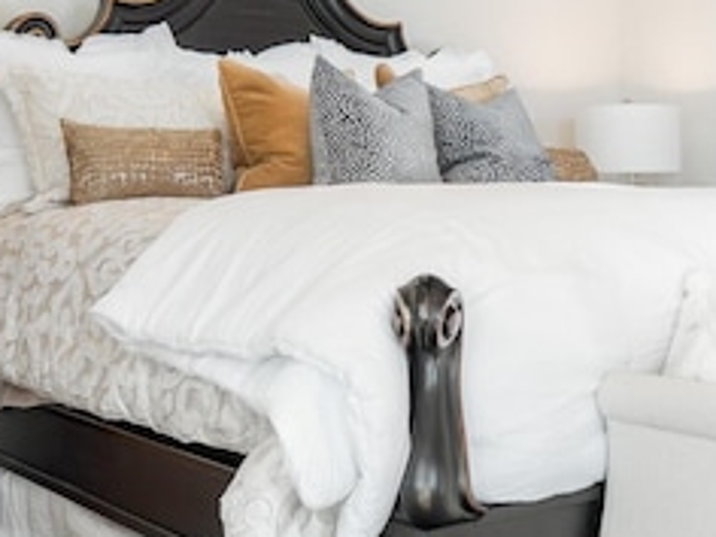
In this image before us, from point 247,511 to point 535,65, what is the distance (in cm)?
337

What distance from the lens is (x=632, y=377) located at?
6.76 ft

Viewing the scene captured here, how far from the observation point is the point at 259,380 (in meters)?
2.14

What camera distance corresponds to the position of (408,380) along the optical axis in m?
1.93

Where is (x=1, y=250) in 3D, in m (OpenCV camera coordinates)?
(-0.81, -0.04, 3.31)

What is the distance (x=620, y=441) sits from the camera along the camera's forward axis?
2.06 meters

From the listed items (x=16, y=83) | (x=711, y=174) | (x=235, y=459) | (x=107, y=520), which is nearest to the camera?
(x=235, y=459)

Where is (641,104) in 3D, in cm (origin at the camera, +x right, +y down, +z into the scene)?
(101, -58, 490)

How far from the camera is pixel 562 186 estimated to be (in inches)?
103

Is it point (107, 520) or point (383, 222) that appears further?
point (107, 520)

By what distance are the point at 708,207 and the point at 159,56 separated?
6.22 feet

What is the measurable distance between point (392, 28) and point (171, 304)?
2.33m

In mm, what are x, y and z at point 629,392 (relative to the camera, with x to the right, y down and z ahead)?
(400, 183, 2042)

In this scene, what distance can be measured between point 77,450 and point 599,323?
129cm

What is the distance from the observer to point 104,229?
116 inches

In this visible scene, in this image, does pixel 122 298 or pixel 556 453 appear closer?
pixel 556 453

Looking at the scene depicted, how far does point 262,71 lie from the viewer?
3.80 meters

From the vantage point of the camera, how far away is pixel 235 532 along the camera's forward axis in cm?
198

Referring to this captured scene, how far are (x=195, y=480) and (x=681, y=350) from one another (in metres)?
0.87

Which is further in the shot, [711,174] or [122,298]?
[711,174]

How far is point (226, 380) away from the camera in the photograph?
7.24ft

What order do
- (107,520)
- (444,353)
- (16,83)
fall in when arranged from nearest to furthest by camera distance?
(444,353)
(107,520)
(16,83)

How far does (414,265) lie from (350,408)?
24 centimetres
